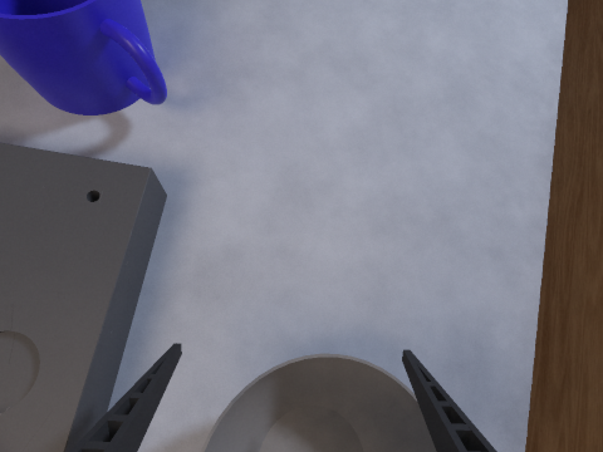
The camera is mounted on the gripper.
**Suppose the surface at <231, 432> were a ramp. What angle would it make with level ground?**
Roughly 58°

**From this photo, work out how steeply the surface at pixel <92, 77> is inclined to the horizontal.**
Roughly 87°

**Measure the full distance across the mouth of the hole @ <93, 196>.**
Roughly 0.3 inches

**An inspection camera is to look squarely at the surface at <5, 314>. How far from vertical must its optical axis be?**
Roughly 0°

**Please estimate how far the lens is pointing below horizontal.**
Roughly 70°

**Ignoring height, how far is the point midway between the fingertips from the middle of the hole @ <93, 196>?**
Roughly 5.4 inches

